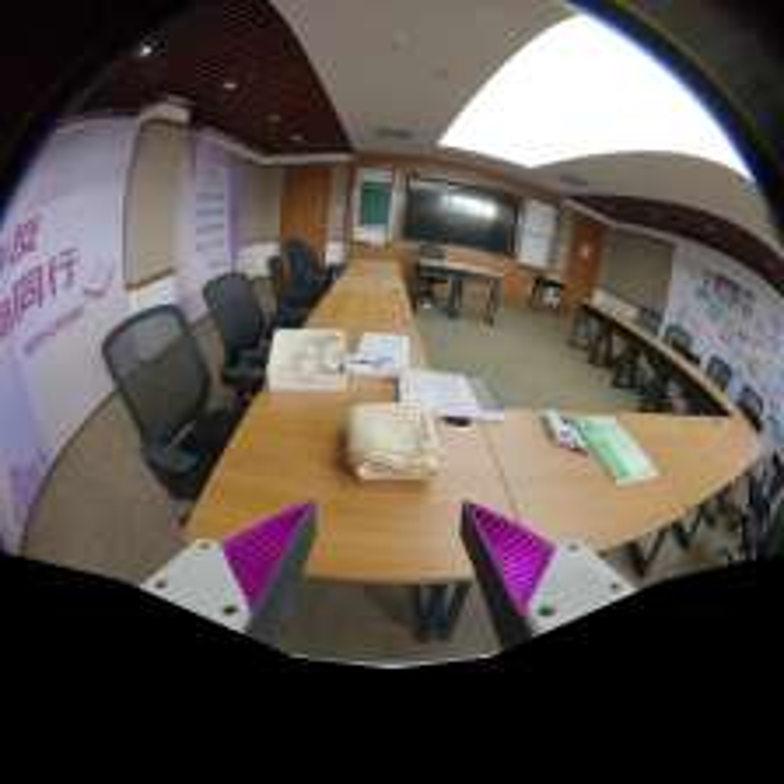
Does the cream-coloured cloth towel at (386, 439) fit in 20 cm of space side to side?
yes

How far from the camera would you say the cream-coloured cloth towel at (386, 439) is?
~60.0 cm

